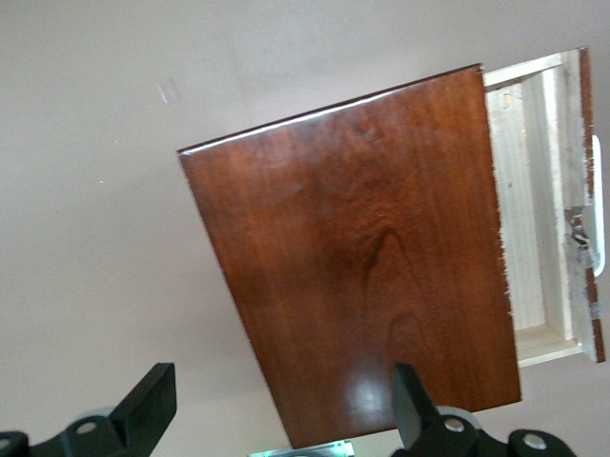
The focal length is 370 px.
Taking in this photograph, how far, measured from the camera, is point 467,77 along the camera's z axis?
29.0cm

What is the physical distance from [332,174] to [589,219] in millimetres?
265

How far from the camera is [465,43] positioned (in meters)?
0.47

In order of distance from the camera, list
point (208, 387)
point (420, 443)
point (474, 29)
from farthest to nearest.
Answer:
point (208, 387) > point (474, 29) > point (420, 443)

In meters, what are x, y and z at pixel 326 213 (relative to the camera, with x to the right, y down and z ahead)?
(0.016, -0.017, 0.325)

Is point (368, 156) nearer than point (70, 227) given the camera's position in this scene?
Yes

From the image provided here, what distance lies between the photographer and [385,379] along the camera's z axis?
38.0 cm

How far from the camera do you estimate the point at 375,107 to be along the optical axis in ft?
0.98

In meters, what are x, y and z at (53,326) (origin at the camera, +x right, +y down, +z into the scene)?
(-0.419, 0.154, 0.603)

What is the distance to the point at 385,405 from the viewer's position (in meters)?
0.39

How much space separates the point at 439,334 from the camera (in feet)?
1.19

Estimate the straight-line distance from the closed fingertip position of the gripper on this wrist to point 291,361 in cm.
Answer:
22.0

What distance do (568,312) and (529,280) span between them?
70mm

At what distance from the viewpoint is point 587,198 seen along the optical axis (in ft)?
1.12

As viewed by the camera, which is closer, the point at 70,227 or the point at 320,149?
the point at 320,149

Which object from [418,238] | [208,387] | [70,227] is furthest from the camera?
[208,387]

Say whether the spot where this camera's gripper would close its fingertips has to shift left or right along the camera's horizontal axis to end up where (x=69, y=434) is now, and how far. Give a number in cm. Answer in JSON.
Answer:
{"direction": "left", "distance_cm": 5.7}

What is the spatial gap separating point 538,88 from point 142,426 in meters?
0.42

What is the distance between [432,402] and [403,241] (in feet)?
0.74

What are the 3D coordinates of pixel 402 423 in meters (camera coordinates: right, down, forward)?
(0.034, 0.068, 0.130)

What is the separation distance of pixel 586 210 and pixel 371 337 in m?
0.25

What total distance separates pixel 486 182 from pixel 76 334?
0.65 meters

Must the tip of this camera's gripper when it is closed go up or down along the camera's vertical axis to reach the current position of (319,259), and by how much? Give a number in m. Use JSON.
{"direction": "up", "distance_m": 0.038}

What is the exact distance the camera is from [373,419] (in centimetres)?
39.5

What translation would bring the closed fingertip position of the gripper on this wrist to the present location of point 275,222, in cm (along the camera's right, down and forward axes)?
(-1.8, -7.1, 16.4)

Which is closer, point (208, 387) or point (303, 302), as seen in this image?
point (303, 302)

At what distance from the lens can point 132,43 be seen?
472 millimetres
